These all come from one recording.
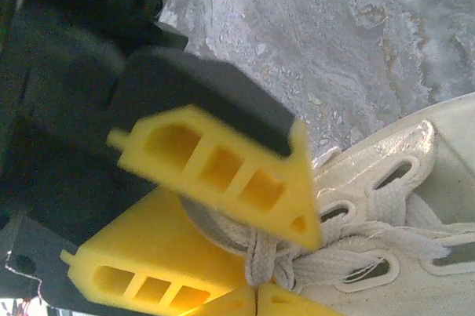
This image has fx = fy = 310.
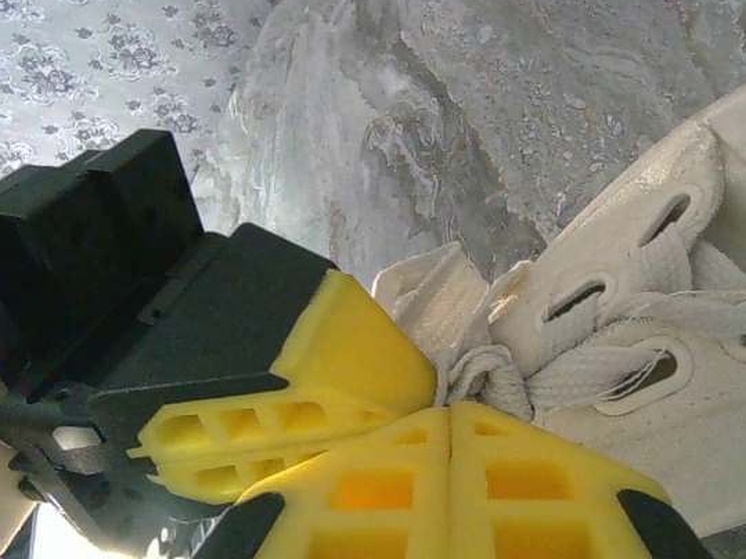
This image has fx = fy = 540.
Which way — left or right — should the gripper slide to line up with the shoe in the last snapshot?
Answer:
right
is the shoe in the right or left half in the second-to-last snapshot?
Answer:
right
